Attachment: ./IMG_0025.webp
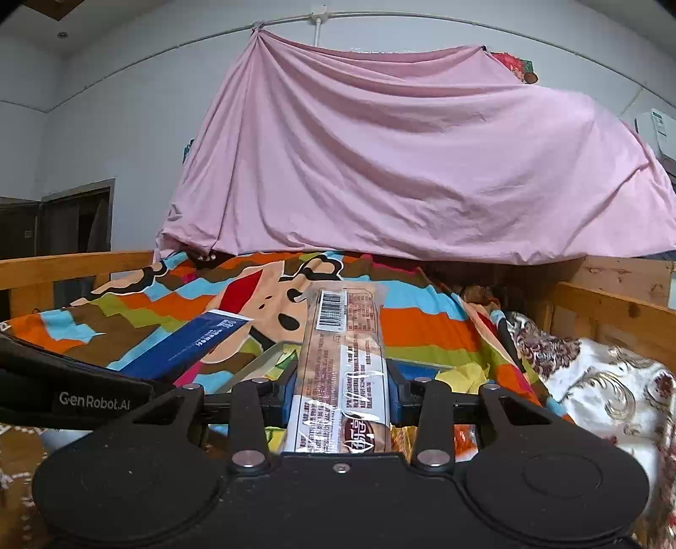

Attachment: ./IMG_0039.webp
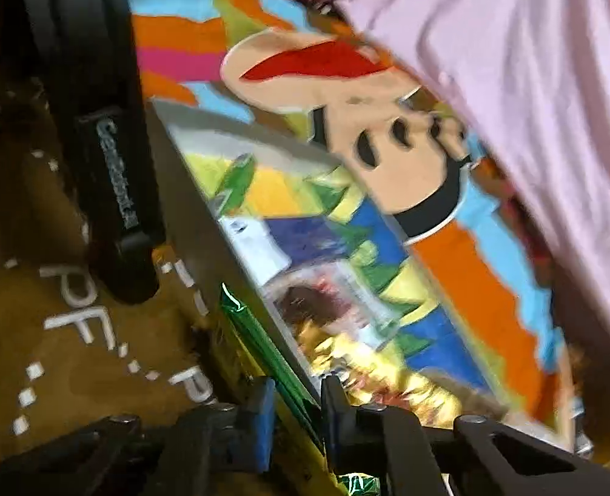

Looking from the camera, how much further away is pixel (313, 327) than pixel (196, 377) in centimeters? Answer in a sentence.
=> The gap is 6.8 cm.
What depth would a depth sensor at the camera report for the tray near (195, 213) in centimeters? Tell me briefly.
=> Around 22.4 cm.
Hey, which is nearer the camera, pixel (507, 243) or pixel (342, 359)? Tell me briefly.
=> Pixel (342, 359), it seems.
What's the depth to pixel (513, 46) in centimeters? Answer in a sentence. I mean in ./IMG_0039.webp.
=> I'd say 70.3 cm.
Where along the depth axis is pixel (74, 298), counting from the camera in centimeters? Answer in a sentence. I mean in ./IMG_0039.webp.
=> The depth is 14.2 cm.
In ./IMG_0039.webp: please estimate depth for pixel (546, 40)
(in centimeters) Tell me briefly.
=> 68.4 cm.
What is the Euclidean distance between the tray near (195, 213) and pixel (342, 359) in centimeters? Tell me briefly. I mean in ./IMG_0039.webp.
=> Somewhere around 10.5 cm.
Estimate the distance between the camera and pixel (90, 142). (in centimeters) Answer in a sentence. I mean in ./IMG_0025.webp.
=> Its depth is about 120.5 cm.
